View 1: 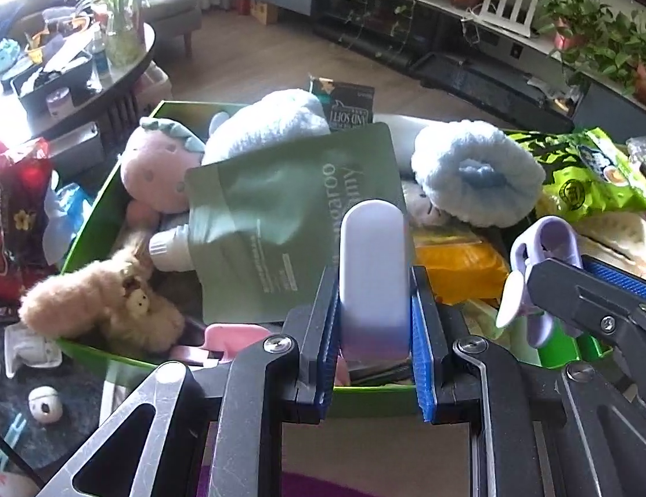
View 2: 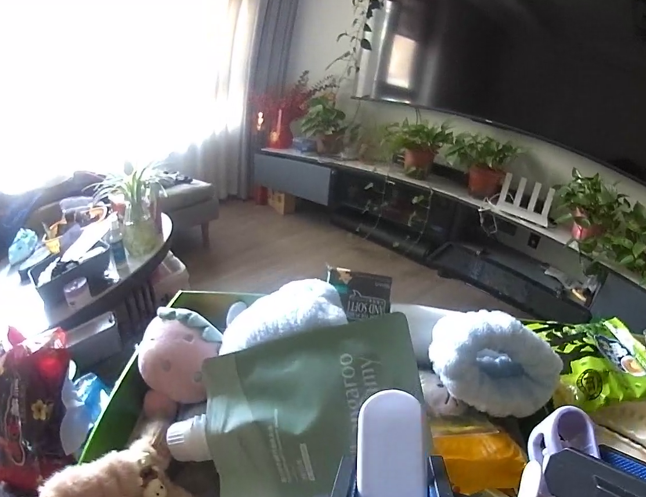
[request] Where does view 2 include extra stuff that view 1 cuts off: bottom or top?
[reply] Top.
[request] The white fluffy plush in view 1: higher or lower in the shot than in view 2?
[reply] Higher.
